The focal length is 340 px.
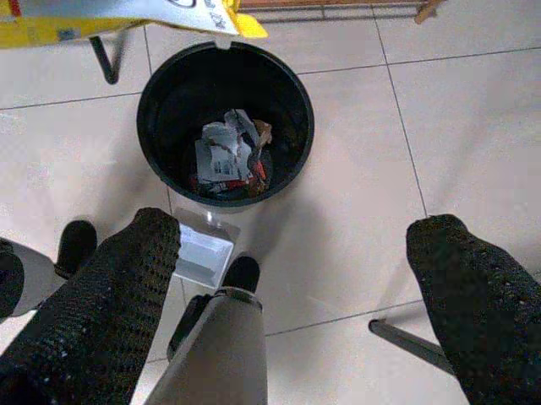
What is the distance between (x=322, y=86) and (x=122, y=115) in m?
0.431

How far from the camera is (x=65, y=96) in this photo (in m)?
0.690

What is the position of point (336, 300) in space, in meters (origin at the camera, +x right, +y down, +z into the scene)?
(0.131, 0.199, 0.681)

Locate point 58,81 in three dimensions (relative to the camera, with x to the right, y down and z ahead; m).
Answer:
(-0.434, -0.247, 0.693)

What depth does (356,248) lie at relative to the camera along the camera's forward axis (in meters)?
0.703

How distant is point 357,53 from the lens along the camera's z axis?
30.69 inches

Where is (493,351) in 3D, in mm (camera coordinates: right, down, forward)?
(43, 29, 65)

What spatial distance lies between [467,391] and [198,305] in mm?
306

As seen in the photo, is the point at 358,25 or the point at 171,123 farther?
the point at 358,25

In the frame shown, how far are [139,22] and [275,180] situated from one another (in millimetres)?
432

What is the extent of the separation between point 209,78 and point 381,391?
0.670 m

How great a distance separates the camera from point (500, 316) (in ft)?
0.207

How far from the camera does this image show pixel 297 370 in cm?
65.8

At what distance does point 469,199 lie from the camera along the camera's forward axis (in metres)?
0.754

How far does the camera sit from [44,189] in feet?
2.154

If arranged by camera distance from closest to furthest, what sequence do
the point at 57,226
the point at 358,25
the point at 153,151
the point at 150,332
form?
the point at 150,332 < the point at 153,151 < the point at 57,226 < the point at 358,25

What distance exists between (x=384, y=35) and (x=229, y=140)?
0.459 meters

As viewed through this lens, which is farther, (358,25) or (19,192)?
(358,25)

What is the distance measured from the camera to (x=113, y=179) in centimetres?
67.4

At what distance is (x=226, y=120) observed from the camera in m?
0.681

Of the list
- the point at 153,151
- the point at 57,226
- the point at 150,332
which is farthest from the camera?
the point at 57,226

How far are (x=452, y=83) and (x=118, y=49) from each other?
756 mm

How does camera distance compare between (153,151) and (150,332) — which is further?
(153,151)
